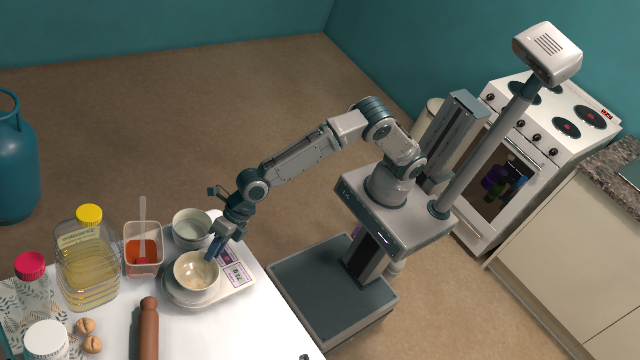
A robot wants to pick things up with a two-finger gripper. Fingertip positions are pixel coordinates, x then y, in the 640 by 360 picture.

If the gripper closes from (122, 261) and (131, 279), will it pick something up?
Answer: No

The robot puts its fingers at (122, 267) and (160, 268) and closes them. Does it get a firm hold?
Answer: Yes

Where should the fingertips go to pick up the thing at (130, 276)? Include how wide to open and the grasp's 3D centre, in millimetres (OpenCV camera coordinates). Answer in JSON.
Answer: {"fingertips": [[122, 268], [160, 267]], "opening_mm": 90, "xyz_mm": [-446, 221, 1265]}

